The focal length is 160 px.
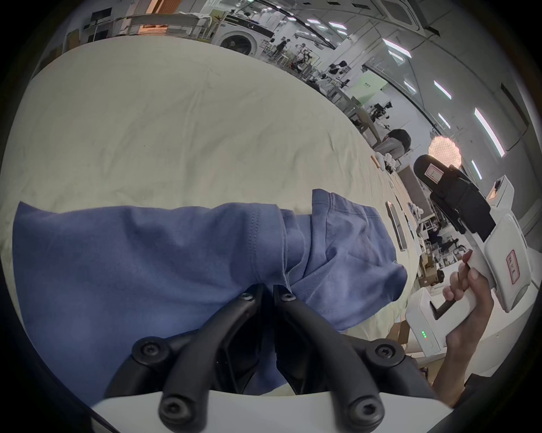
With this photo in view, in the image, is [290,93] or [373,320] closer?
[373,320]

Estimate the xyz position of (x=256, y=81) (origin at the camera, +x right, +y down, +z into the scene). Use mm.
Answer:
(-39, -348, 311)

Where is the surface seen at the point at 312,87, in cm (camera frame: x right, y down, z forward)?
(120.7, -378.8, 356.0)

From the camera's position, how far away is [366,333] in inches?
6.53

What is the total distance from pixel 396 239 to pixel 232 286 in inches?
18.90

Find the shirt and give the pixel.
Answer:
[181, 264]

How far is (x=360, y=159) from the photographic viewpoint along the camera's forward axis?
0.460 meters

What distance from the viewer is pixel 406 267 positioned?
1.124 ft

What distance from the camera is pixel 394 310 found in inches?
8.78

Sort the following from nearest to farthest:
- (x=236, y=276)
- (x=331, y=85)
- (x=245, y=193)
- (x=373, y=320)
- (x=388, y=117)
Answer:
(x=236, y=276) → (x=245, y=193) → (x=373, y=320) → (x=388, y=117) → (x=331, y=85)

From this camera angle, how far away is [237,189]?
147 millimetres

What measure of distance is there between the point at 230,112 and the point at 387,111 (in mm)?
4904

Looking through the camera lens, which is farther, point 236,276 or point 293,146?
point 293,146

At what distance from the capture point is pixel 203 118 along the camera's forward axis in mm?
160

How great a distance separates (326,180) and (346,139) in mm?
350

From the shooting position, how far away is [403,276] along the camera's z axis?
13.1 cm

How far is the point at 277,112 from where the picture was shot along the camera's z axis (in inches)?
10.67

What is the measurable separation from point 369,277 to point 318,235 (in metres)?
0.074
